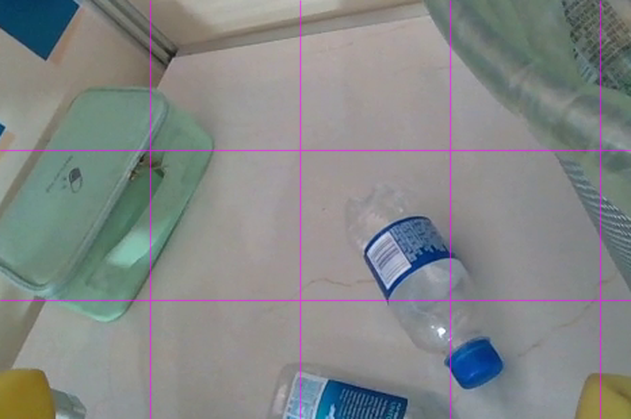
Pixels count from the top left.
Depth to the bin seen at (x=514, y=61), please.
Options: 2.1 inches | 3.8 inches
3.8 inches
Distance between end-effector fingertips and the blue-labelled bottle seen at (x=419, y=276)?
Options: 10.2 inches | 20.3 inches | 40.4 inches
10.2 inches
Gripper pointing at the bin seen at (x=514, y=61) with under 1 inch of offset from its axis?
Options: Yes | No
No
